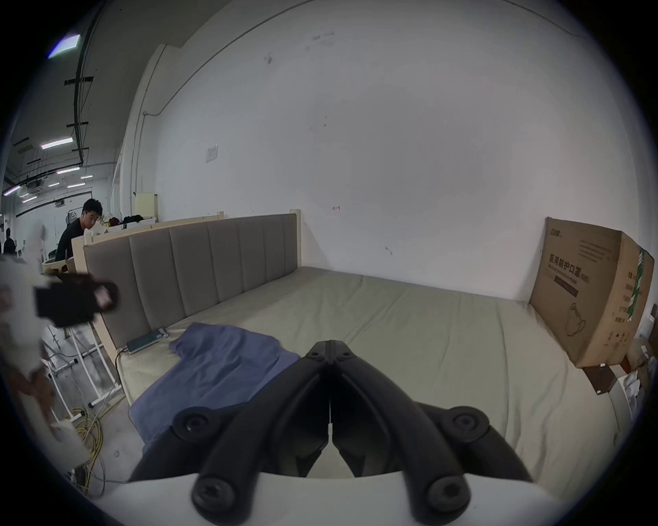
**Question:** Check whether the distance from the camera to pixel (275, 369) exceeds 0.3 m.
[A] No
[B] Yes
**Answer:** B

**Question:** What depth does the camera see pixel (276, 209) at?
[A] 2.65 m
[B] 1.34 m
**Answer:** B

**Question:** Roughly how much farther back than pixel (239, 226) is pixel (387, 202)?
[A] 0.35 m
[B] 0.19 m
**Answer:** B

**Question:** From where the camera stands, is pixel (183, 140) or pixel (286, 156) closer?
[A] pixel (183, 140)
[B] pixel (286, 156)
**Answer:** B

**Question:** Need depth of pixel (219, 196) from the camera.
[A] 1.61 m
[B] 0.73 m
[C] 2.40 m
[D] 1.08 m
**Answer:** A

